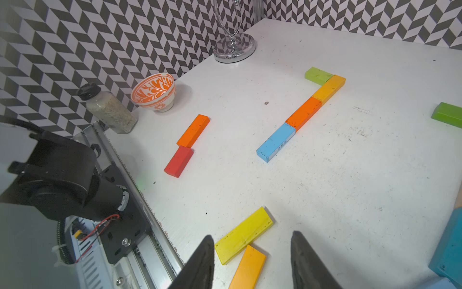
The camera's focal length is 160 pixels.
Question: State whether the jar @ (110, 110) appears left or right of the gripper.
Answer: left

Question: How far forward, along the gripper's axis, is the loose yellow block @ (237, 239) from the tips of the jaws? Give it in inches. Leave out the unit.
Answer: 3.7

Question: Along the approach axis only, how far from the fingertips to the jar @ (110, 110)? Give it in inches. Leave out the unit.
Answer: 12.1

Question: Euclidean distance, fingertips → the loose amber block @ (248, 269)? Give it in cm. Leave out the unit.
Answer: 15.1

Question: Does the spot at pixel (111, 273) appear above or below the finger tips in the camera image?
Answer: below

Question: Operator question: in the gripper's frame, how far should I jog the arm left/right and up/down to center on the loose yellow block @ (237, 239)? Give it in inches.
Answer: left 0.4, down 4.9

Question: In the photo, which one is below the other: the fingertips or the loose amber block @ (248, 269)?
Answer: the loose amber block @ (248, 269)

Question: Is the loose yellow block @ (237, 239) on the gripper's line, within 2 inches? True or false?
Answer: false

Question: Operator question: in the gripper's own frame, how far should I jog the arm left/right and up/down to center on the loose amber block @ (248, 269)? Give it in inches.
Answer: right 0.2, down 5.4

